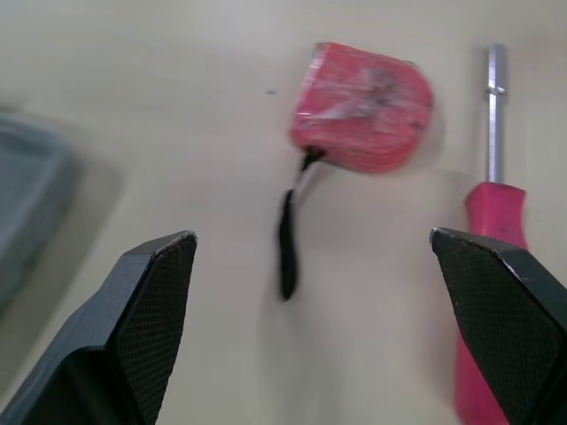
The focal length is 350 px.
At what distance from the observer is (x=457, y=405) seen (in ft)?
0.342

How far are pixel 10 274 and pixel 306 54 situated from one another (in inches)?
6.28

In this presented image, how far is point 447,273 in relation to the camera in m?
0.093

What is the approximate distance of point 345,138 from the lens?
142 mm

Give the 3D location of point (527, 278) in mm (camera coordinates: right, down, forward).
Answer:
(47, 13, 66)

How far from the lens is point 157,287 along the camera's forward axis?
0.235ft

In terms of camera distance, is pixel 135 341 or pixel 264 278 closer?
pixel 135 341

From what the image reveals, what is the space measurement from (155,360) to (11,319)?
0.089 metres

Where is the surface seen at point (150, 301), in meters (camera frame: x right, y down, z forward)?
(-0.026, 0.018, 0.068)

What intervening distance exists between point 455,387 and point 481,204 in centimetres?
6.4

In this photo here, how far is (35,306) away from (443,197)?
162 millimetres

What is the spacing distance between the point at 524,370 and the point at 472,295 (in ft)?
0.065

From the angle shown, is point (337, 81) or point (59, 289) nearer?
point (59, 289)

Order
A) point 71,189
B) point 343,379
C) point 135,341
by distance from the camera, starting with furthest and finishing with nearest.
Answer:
point 71,189 > point 343,379 > point 135,341

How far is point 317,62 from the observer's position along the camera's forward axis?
16.1cm

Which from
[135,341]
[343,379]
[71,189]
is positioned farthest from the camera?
[71,189]

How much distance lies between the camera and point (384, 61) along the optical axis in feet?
0.521

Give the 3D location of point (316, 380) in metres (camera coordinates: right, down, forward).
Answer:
(0.011, 0.056, 0.115)

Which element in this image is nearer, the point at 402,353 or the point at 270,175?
the point at 402,353

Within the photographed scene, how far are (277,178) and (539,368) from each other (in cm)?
10.8

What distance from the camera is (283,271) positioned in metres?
0.130

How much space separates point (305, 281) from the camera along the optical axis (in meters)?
0.128

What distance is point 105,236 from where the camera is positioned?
0.443ft
